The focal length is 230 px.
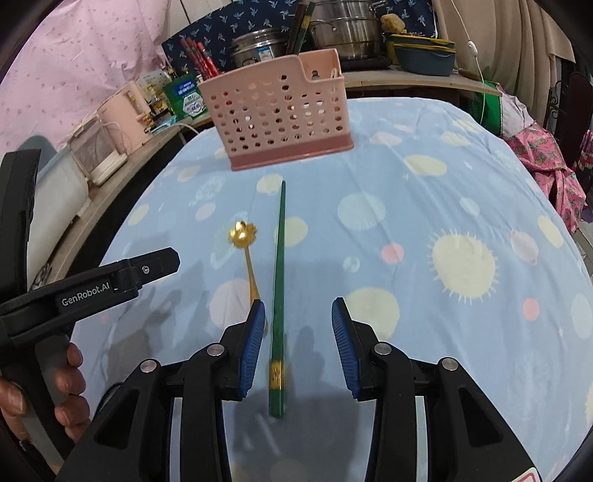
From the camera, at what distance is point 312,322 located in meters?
0.157

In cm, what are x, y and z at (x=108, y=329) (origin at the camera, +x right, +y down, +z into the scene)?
(-22.9, 9.7, 19.4)

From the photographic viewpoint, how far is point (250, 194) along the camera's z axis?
27.0 cm

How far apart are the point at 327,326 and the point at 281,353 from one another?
0.037 meters

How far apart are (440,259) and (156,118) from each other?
3.648 ft

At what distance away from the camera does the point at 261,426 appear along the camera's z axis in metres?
0.116

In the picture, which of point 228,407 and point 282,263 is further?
point 282,263

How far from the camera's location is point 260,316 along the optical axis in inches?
4.24

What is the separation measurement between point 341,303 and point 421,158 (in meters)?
0.230

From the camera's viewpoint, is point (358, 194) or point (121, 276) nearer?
point (121, 276)

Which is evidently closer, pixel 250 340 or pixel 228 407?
pixel 250 340

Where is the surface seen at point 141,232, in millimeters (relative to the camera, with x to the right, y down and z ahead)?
(-241, -26, 294)

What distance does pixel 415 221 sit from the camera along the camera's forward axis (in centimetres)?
18.6

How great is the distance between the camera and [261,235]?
0.223 m

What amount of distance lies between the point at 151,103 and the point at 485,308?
132.6 cm

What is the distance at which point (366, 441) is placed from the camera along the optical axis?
97 mm

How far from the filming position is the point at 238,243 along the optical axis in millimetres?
217
